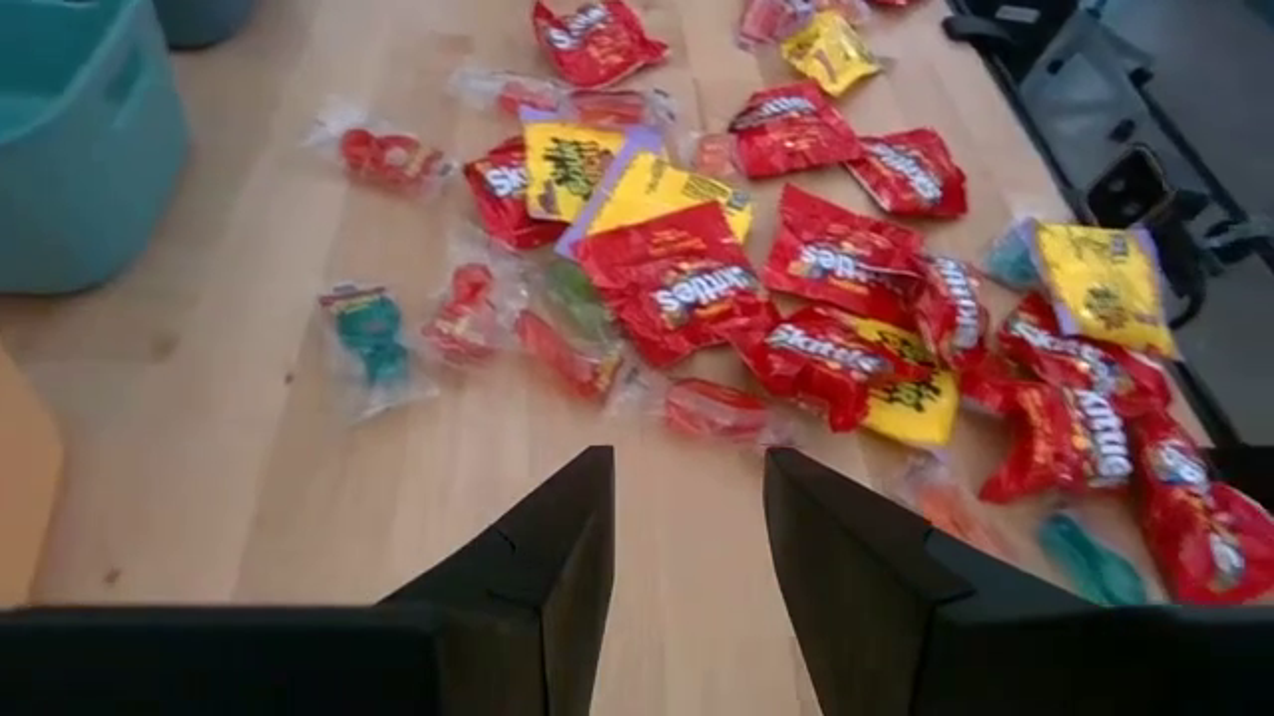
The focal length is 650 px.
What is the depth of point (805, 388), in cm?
26.3
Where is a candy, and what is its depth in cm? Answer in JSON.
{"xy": [665, 265], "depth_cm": 29.2}
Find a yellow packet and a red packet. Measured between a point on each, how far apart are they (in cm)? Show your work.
Yellow packet: at (1095, 261), depth ≈ 33.6 cm
Red packet: at (843, 255), depth ≈ 32.1 cm
Gap in the image plane ≈ 13.8 cm
Depth gap = 33.6 - 32.1 = 1.5 cm
Total distance = √(gap in the image plane² + depth gap²) = √(13.8² + 1.5²) = 13.9 cm
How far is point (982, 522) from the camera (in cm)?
25.7
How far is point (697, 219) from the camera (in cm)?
31.7
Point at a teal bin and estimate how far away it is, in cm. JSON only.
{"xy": [94, 136], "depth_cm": 22.5}
